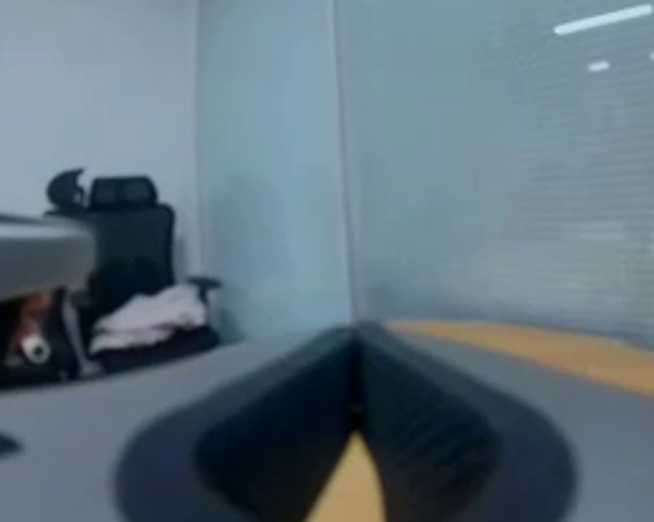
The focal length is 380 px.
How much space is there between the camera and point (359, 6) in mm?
969

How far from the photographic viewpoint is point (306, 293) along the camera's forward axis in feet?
4.662

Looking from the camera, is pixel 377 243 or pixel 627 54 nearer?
pixel 627 54

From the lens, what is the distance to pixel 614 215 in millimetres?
637

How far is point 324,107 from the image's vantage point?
1166 mm

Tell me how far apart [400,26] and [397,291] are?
2.466ft

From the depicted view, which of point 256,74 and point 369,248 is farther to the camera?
point 256,74

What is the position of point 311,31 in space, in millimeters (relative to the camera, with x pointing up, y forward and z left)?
(775, 1137, 62)

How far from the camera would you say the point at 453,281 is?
3.132 ft

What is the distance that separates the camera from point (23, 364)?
1323mm

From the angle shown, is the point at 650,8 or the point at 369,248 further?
the point at 369,248

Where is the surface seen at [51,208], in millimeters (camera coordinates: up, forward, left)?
(181, 1628, 1319)

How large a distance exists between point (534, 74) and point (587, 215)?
0.321 m

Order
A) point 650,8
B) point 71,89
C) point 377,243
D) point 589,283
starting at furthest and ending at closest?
point 71,89 > point 377,243 > point 589,283 > point 650,8

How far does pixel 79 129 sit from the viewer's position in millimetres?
1647

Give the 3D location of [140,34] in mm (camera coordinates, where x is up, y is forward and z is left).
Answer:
(1181, 1727, 1065)

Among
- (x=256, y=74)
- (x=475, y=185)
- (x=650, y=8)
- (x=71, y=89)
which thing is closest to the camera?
(x=650, y=8)

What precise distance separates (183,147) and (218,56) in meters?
0.555

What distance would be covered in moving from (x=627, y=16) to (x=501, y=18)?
28.1 centimetres

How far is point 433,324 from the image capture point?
92.8 centimetres

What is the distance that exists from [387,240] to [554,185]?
490 mm

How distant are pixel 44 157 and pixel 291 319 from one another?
139.2 centimetres

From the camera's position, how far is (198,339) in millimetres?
1715
